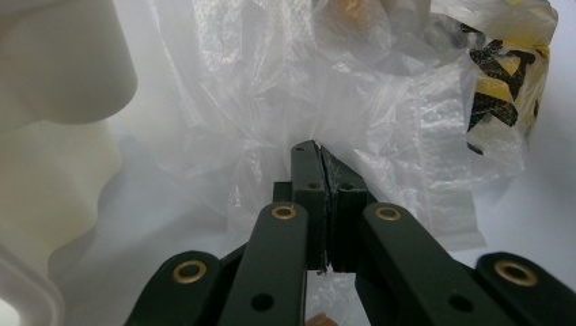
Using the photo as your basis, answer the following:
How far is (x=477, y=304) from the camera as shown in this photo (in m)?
0.04

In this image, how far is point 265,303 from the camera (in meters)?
0.05

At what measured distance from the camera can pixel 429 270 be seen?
52 millimetres

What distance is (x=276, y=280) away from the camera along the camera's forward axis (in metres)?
0.05

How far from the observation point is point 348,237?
79 mm

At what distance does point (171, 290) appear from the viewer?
5.0cm

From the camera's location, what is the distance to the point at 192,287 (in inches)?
1.97

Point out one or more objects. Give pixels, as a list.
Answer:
- clear plastic bag (285, 102)
